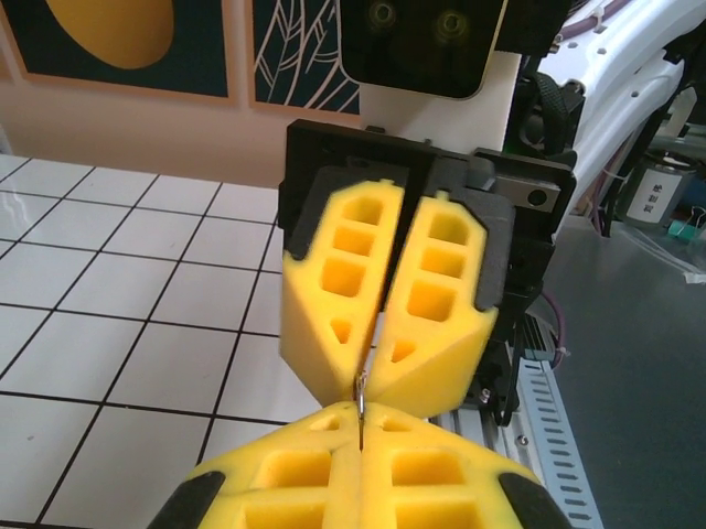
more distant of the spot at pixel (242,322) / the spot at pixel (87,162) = spot at pixel (87,162)
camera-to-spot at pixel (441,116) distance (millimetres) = 148
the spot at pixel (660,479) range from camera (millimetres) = 393
